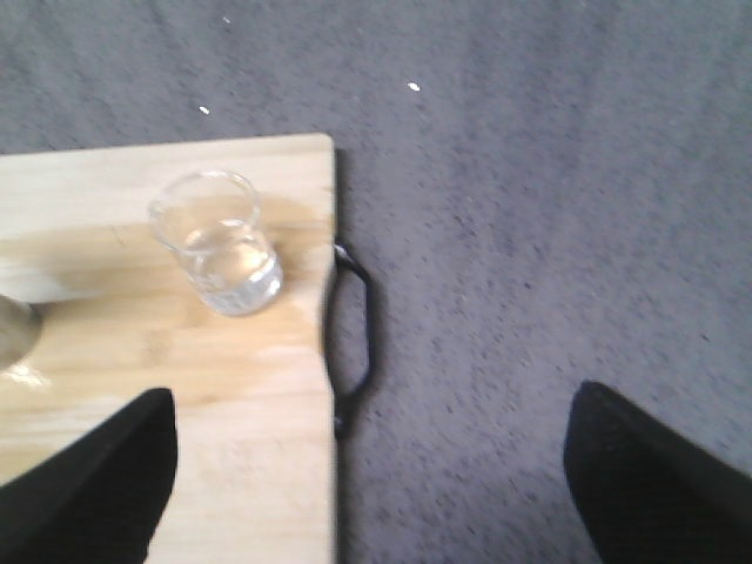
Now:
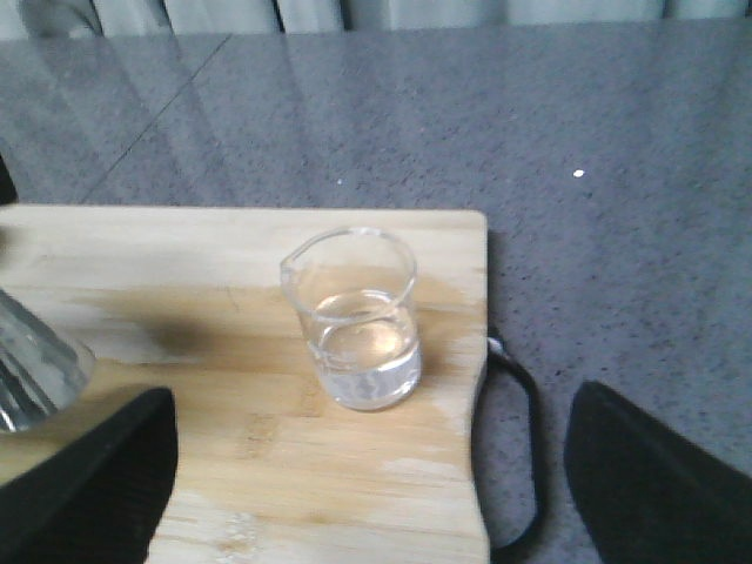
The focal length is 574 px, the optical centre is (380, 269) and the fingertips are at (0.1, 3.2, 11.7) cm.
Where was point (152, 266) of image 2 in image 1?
[39, 213]
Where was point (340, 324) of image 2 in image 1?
[206, 253]
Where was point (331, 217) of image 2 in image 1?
[197, 150]
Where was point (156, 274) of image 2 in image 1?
[45, 220]
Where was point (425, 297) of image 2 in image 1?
[282, 217]
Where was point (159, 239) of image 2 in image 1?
[40, 186]
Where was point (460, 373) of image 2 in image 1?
[312, 277]
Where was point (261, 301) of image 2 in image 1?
[144, 235]
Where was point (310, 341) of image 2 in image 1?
[184, 269]
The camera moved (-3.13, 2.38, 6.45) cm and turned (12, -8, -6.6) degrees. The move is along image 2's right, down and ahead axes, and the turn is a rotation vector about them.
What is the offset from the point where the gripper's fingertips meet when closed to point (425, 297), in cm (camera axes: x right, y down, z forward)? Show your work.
Match in image 1: (282, 217)
Lens distortion: small
With the camera's turn undone = (282, 217) rotated by (-12, 8, 6.6) degrees = (363, 331)
Disparity in x = 363 − 425 = -62 px
Pixels from centre = 363 − 380 = -17 px
Depth = (focal length × move right − pixels from centre × move ahead) ÷ disparity = (574 × (-3.13) − (-17) × 6.45) ÷ (-62) = (-1796.62 − (-109.65)) ÷ (-62) = -1686.97 ÷ (-62) = 27.2 cm
Right of the camera = (x − centre x) × depth ÷ focal length = (425 − 380) × 27.2 ÷ 574 = 2.1 cm
Down from the camera = (y − centre y) × depth ÷ focal length = (297 − 269) × 27.2 ÷ 574 = 1.3 cm
From the fingertips = (right, down, depth) − fingertips = (2.1, 1.3, 27.2) − (0.1, 3.2, 11.7) = (2.0, -1.9, 15.5) cm
Between the fingers? no
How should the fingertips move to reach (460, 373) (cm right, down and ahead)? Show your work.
Match in image 1: (312, 277)
Lens distortion: small
With the camera's turn undone = (312, 277) rotated by (-12, 8, 6.6) degrees = (384, 395)
Disparity in x = 384 − 460 = -76 px
Pixels from centre = 384 − 380 = 4 px
Depth = (focal length × move right − pixels from centre × move ahead) ÷ disparity = (574 × (-3.13) − 4 × 6.45) ÷ (-76) = (-1796.62 − 25.8) ÷ (-76) = -1822.42 ÷ (-76) = 24.0 cm
Right of the camera = (x − centre x) × depth ÷ focal length = (460 − 380) × 24.0 ÷ 574 = 3.3 cm
Down from the camera = (y − centre y) × depth ÷ focal length = (373 − 269) × 24.0 ÷ 574 = 4.3 cm
From the fingertips = (right, down, depth) − fingertips = (3.3, 4.3, 24.0) − (0.1, 3.2, 11.7) = (3.2, 1.1, 12.3) cm
Between the fingers? no
